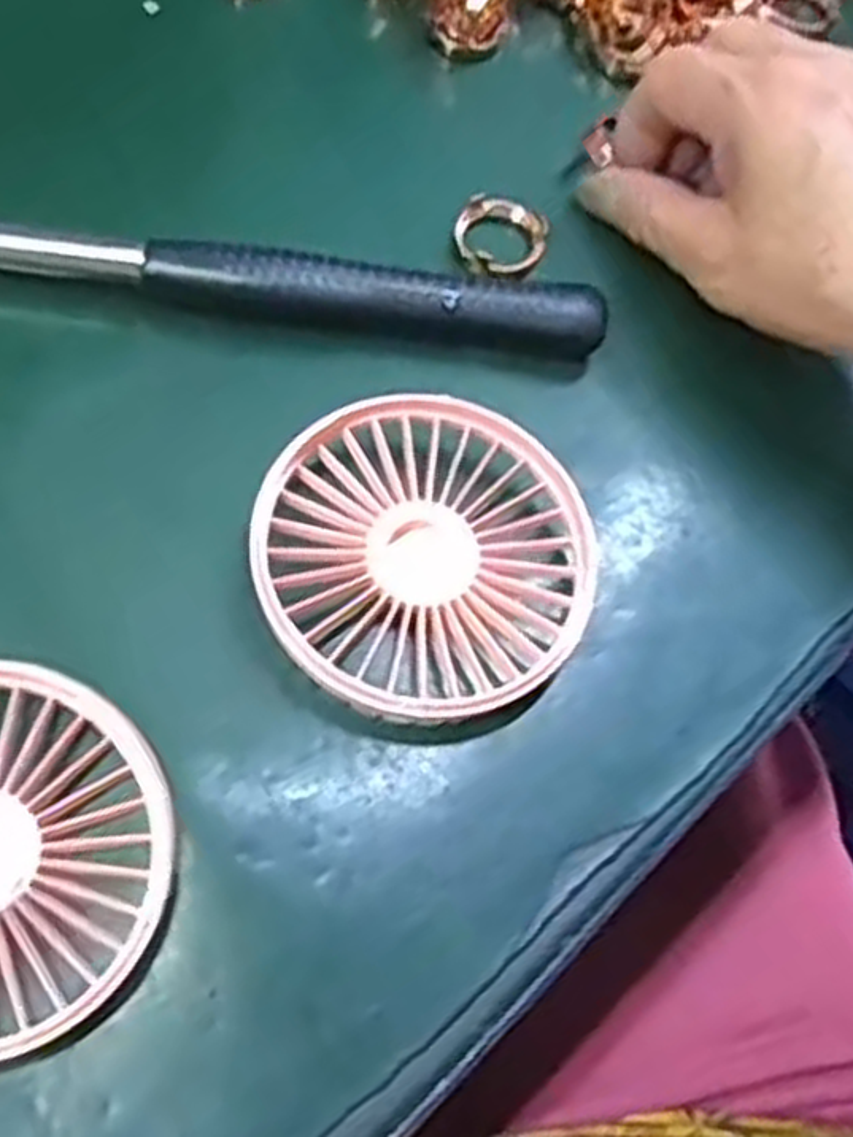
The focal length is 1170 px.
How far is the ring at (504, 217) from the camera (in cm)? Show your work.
Edges: (451, 234), (549, 234)
Physical size ≈ 3.0 cm
Apparent size = 549 - 451 = 98 px
Distance from the camera = focal length · physical size / apparent size = 1170 · 3.0 / 98 = 35.8 cm
